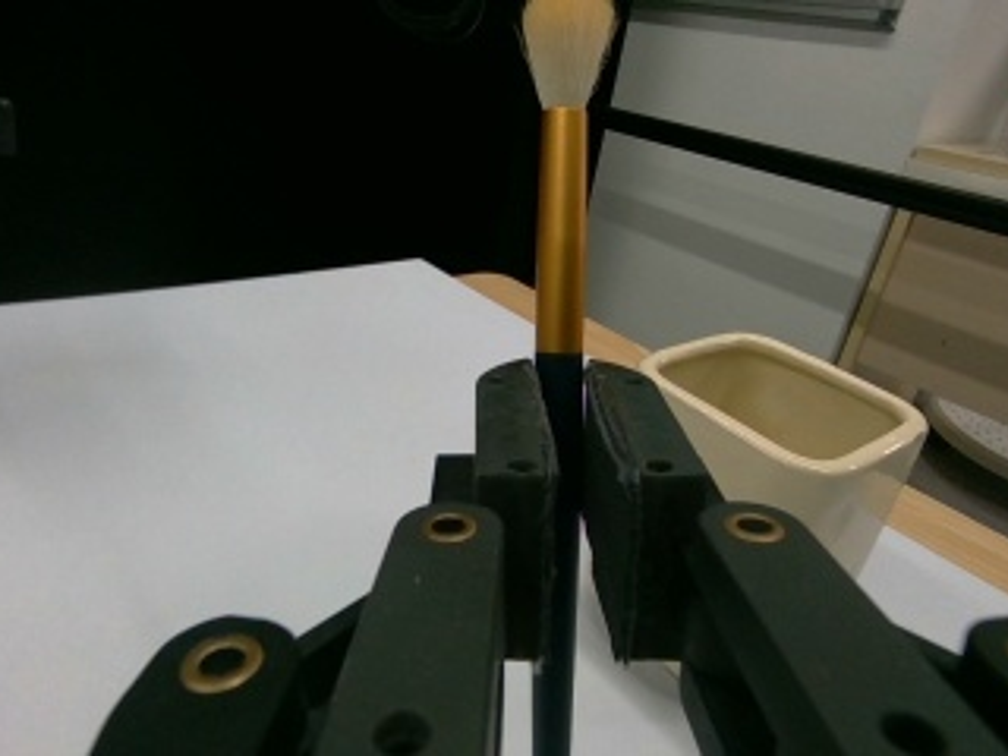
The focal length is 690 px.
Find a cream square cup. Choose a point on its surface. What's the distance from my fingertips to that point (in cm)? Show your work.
Where the fingertips would meet: pixel (553, 417), depth ≈ 11.2 cm
Cream square cup: pixel (804, 436), depth ≈ 27.0 cm
Ahead = object depth - fingertip depth = 27.0 - 11.2 = 15.8 cm
Right of the fingertips ≈ 11.2 cm
Down from the fingertips ≈ 1.7 cm
Total distance = √(ahead² + right² + down²) = √(15.8² + 11.2² + 1.7²) = 19.4 cm
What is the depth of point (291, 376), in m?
0.417
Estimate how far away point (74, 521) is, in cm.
28.1
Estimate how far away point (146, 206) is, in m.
1.237
